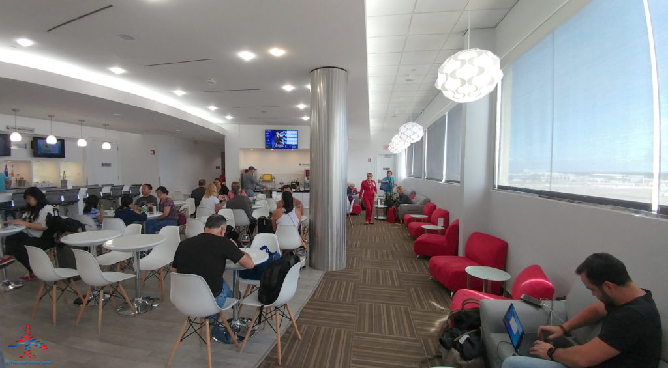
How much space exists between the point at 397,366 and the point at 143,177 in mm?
11917

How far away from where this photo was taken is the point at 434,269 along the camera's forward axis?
4.12 meters

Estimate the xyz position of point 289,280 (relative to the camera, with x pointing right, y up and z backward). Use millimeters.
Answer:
(-395, -866, -2574)

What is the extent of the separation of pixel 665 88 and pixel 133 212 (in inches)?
245

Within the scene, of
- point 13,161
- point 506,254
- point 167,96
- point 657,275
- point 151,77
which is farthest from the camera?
point 13,161

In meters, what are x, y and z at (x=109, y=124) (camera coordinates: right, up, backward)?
(-7.00, 1.87, -8.94)

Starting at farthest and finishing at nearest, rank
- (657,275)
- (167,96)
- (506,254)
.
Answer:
(167,96)
(506,254)
(657,275)

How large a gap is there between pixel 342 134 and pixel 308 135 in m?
6.23

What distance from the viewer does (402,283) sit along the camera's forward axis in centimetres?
434

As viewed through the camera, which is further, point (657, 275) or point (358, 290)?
point (358, 290)

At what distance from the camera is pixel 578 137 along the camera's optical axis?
2.66 meters

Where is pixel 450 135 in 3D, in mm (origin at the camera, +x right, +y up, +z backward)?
(2820, 1169, -6953)

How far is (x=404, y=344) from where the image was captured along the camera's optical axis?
2.81 m

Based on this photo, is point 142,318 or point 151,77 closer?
point 142,318

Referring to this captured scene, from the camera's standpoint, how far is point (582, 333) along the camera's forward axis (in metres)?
1.94

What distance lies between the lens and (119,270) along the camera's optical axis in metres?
4.44

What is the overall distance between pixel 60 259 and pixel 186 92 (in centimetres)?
421

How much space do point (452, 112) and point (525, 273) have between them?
190 inches

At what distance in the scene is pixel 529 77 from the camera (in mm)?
3457

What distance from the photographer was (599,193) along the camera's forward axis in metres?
2.41

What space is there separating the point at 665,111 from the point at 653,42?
490 millimetres

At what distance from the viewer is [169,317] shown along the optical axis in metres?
3.27

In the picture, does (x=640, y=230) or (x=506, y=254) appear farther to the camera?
(x=506, y=254)
